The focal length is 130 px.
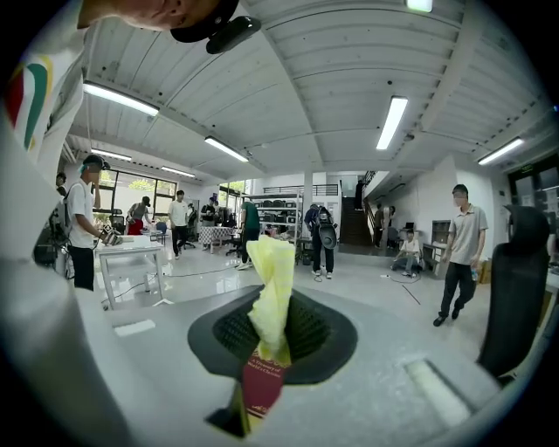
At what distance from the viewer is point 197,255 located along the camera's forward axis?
3152 millimetres

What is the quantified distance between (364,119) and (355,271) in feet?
10.191

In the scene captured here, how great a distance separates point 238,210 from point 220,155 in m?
2.514

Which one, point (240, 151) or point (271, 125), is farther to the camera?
point (240, 151)

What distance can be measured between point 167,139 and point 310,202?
4.055m

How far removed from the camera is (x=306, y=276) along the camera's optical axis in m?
2.483

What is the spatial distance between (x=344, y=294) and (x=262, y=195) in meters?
3.238

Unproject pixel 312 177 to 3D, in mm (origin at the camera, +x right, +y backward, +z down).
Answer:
(1022, -3669, -1246)

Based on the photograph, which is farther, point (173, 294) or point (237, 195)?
point (237, 195)

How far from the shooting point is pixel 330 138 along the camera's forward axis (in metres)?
2.420

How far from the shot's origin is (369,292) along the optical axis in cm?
172.5

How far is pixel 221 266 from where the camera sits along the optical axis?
2.625 metres

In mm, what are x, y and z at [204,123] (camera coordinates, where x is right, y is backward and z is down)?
(-1409, -2022, -1884)

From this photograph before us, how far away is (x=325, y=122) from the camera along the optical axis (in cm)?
197.7

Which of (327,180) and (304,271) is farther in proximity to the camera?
(327,180)

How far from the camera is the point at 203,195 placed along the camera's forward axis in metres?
5.097

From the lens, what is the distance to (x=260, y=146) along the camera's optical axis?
2740mm

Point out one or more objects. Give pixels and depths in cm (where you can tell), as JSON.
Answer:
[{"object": "book", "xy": [262, 388]}, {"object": "shiny floor", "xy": [366, 288], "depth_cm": 187.4}, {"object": "cloth", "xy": [272, 292]}]
